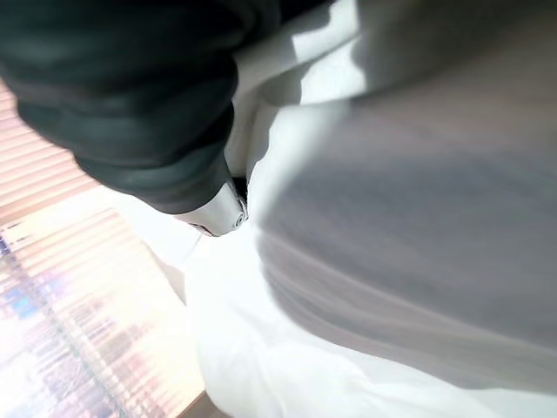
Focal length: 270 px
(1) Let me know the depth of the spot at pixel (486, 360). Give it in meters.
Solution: Approximately 0.114 m.
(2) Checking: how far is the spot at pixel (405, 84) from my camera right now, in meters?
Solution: Somewhere near 0.095 m.
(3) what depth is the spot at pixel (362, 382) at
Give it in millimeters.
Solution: About 143 mm.
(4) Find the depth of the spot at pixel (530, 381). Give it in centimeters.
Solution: Around 10.7 cm.
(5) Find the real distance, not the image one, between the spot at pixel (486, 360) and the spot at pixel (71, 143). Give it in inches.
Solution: Roughly 6.4 in in a straight line.
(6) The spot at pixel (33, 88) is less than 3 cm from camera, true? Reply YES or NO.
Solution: NO
